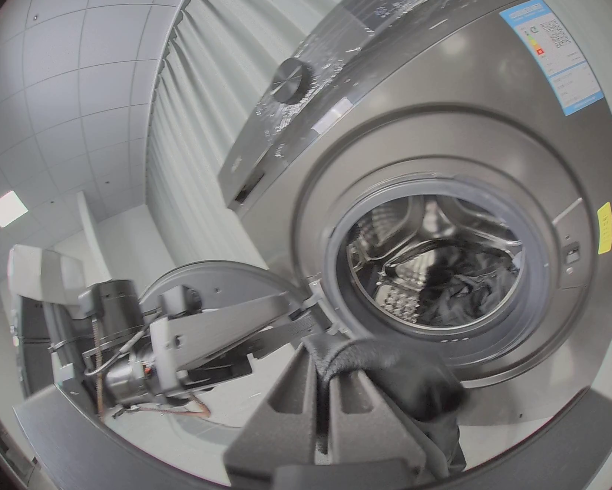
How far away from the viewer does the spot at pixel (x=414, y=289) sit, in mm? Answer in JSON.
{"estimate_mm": 567}

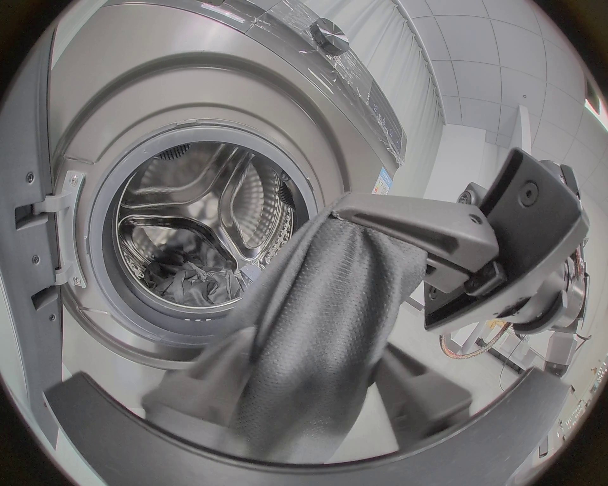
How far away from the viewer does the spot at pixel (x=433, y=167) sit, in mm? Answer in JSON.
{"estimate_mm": 1963}

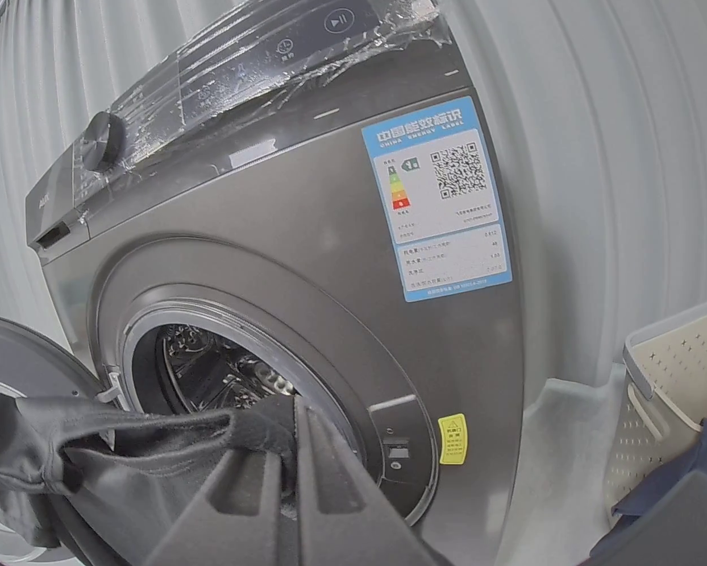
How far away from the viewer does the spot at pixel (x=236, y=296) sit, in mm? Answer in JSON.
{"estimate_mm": 235}

